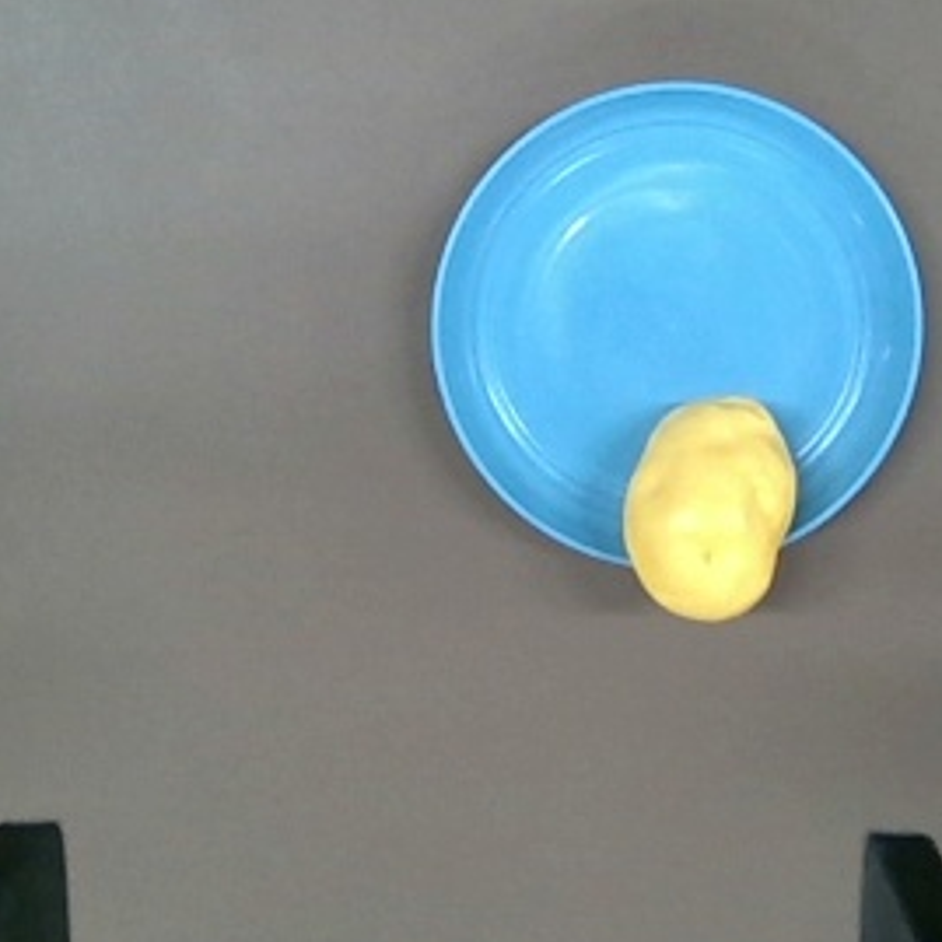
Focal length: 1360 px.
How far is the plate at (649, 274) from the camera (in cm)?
55.7
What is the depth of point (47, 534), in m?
0.604
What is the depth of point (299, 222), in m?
0.585
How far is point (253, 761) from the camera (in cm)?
60.7
